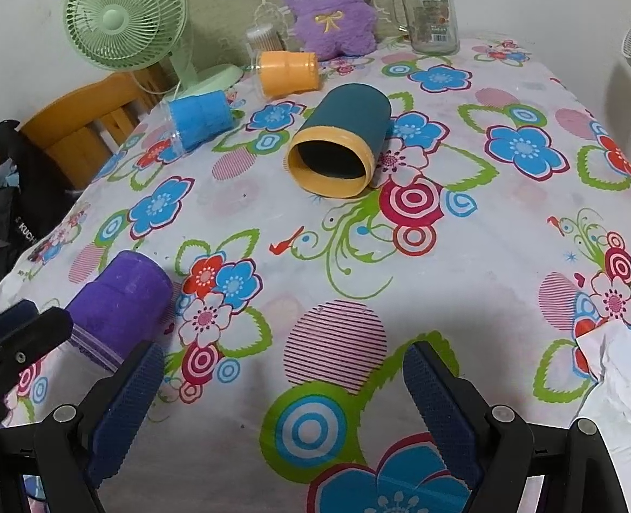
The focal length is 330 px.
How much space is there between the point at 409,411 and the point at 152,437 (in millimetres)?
152

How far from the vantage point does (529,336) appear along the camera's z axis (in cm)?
15.2

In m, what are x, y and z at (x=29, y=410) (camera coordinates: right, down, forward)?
(-0.254, 0.142, 0.191)

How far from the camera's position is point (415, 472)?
12.8 centimetres

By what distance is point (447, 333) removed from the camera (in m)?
0.169

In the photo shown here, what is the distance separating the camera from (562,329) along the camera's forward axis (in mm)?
147

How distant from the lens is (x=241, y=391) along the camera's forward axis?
17.7 cm

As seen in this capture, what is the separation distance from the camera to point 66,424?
0.057m

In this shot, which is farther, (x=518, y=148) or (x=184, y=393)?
(x=518, y=148)

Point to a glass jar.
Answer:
[429,12]

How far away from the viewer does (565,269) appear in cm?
16.8

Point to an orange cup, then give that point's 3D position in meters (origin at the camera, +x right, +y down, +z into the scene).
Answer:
[286,71], at (-0.032, -0.235, 0.375)

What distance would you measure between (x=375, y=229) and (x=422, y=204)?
0.041 meters

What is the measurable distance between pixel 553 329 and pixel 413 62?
0.405 metres

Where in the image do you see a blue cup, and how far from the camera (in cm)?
(199, 114), 35.4 cm

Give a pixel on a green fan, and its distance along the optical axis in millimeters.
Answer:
(124, 14), 329 millimeters

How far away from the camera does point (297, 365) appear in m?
0.180

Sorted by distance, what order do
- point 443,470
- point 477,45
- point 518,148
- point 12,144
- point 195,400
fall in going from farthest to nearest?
point 12,144, point 477,45, point 518,148, point 195,400, point 443,470

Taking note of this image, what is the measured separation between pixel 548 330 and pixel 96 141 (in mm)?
1023

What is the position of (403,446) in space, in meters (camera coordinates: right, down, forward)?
(0.044, 0.091, 0.138)

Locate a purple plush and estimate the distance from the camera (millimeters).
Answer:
(329, 1), 403 millimeters

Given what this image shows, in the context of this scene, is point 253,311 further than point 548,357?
Yes
